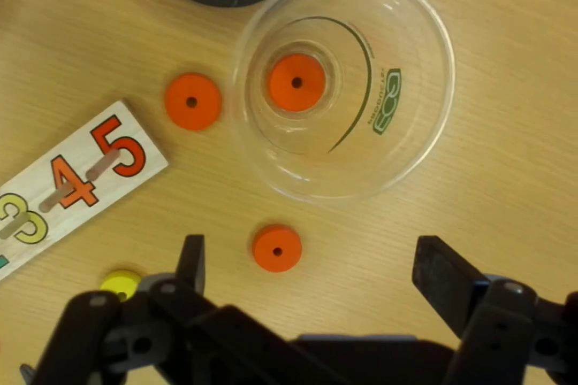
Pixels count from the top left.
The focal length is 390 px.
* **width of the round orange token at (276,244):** 3.7cm
